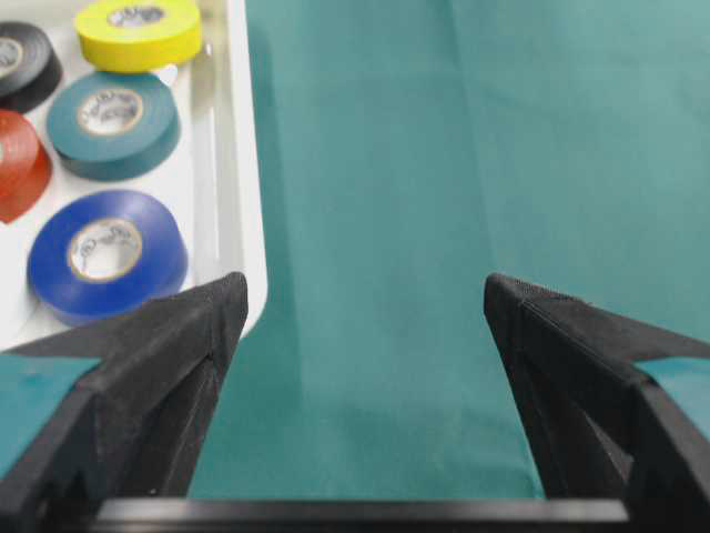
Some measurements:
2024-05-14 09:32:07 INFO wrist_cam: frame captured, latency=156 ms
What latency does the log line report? The log line reports a latency of 156 ms.
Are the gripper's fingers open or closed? Open, with a wide gap
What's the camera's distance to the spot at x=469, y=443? About 31.3 cm
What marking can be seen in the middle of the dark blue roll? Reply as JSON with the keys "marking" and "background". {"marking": "grey printed logo or lettering", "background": "off-white"}
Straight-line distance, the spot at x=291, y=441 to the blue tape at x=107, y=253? About 14.3 cm
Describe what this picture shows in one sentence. An open gripper with dark fingers is over a green surface, beside a white tray holding rolls of coloured tape.
